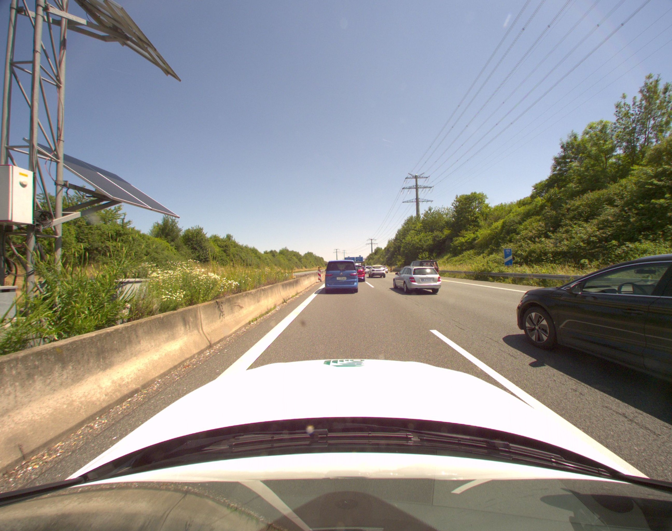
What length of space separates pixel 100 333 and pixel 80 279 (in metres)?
0.70

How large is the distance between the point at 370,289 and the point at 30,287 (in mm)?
14427

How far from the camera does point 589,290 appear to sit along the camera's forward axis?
148 inches

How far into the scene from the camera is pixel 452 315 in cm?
738

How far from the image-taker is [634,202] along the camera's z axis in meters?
15.5

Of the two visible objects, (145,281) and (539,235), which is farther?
(539,235)

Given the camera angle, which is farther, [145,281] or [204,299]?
[204,299]

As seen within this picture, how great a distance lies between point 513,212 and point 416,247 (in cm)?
2448

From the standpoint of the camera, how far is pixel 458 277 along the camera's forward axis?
27.3m

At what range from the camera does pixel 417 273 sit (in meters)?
12.8

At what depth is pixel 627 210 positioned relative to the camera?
15.4 meters

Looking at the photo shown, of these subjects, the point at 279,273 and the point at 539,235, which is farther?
the point at 539,235

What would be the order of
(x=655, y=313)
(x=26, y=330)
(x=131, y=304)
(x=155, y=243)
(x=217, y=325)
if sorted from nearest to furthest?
(x=26, y=330)
(x=655, y=313)
(x=131, y=304)
(x=217, y=325)
(x=155, y=243)

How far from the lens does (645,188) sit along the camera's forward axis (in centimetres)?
1515

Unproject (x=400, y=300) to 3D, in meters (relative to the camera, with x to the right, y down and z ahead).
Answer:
(2.56, 1.54, 10.80)

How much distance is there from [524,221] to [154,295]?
32.9 m

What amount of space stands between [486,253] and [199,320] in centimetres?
3331

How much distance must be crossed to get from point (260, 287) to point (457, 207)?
4537 cm

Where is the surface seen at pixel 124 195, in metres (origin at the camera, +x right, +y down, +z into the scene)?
(-3.43, -1.07, 3.99)

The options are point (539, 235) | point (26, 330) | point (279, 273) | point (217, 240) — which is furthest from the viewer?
point (217, 240)

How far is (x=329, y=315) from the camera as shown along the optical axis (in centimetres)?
772

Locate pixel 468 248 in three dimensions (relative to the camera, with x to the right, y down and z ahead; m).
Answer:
(19.04, -2.32, 37.35)

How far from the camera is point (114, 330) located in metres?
3.03
